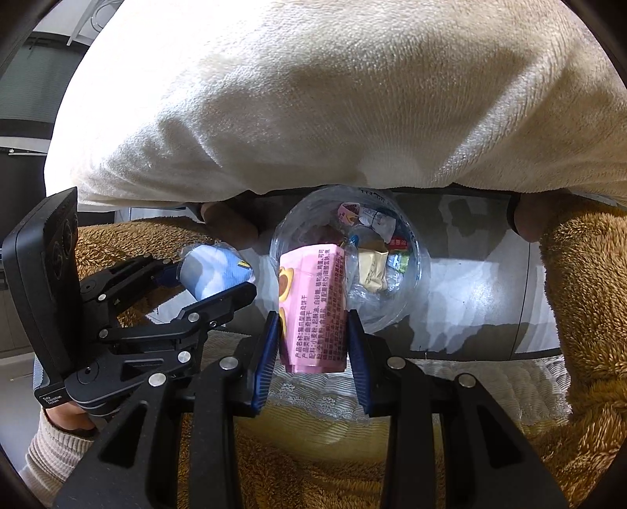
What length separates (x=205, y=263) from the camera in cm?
15.5

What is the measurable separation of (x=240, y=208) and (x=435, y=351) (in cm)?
55.1

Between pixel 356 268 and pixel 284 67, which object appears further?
pixel 356 268

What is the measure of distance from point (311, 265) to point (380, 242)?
370 millimetres

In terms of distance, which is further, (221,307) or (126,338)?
(221,307)

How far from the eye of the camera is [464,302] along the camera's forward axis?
1.378 ft

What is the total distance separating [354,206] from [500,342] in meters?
0.445

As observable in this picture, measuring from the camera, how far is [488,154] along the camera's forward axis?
0.089 metres

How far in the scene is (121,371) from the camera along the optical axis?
0.268 feet

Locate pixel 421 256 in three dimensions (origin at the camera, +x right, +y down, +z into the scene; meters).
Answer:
(0.161, -0.005, 0.323)

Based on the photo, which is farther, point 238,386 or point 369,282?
point 369,282

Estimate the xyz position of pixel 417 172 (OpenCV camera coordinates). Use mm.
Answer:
(69, -56, 136)

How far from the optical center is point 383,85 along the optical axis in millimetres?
68

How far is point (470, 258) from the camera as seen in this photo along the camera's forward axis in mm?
409

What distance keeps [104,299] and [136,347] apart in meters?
0.051

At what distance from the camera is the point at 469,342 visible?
41.7 cm

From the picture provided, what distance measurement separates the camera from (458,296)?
16.74 inches

